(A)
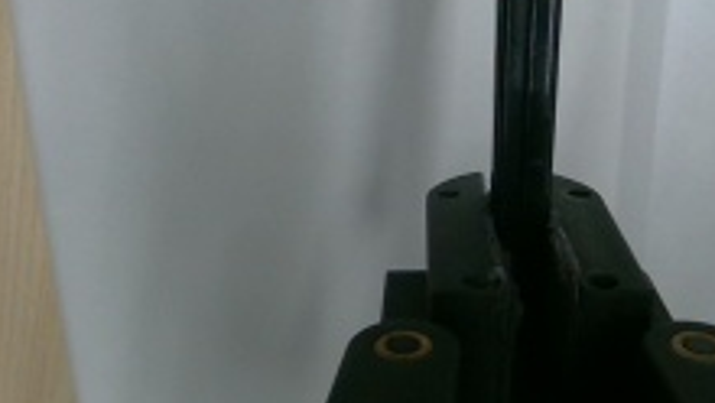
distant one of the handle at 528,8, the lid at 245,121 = lid
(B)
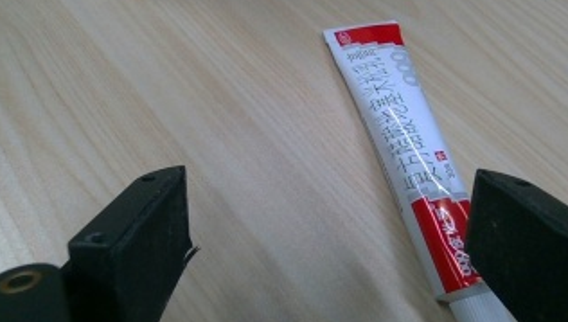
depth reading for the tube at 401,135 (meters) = 0.140
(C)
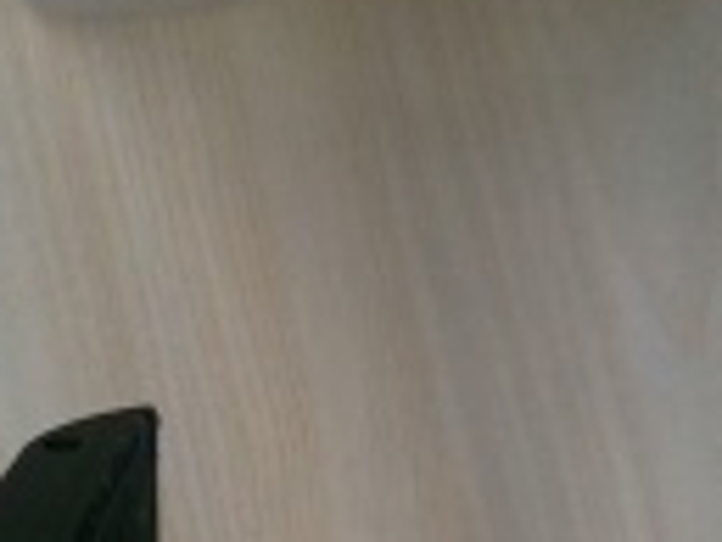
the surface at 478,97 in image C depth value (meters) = 0.230
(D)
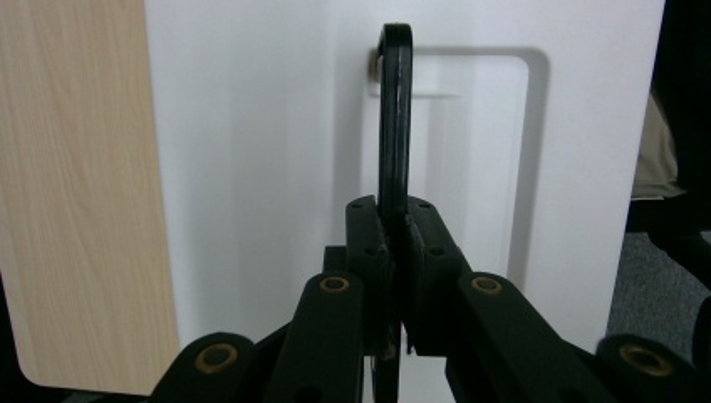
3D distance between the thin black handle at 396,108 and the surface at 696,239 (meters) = 0.622
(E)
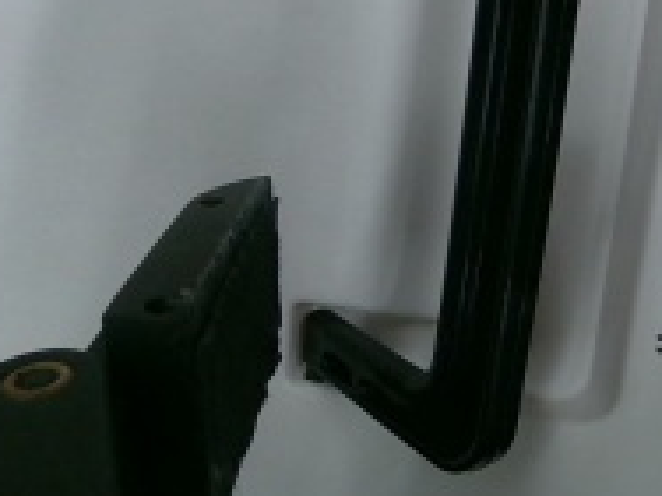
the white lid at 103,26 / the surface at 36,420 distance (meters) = 0.091
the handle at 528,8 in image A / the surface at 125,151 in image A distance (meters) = 0.125
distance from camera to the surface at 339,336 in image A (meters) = 0.189
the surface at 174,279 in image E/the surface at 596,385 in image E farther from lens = surface at 596,385 in image E
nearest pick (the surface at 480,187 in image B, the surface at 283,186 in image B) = surface at 480,187 in image B
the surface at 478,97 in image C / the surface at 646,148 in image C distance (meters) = 0.034
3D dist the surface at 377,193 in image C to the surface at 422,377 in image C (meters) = 0.036
